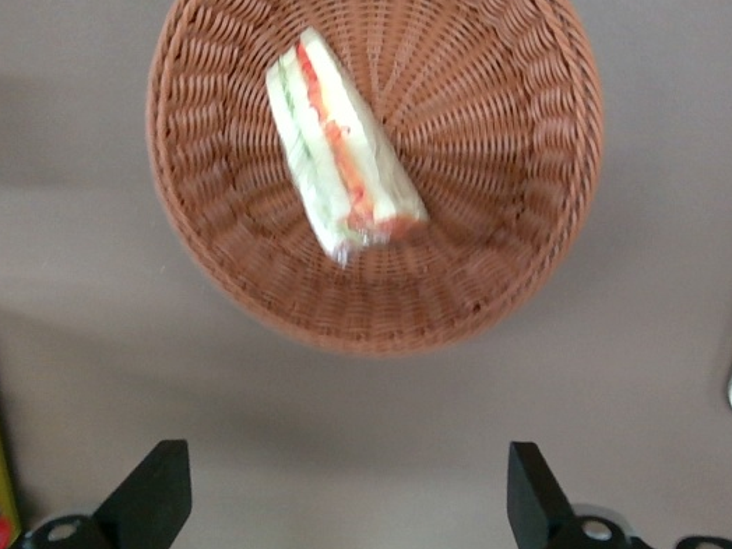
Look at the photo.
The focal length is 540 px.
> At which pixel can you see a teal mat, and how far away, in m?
I can't answer that: there isn't a teal mat in the photo.
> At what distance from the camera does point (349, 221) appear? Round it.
about 0.29m
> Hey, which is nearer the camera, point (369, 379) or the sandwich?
the sandwich
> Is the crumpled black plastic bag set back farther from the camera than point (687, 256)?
No crumpled black plastic bag in view, so I can't say.
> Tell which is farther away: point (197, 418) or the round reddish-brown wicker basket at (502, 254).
point (197, 418)
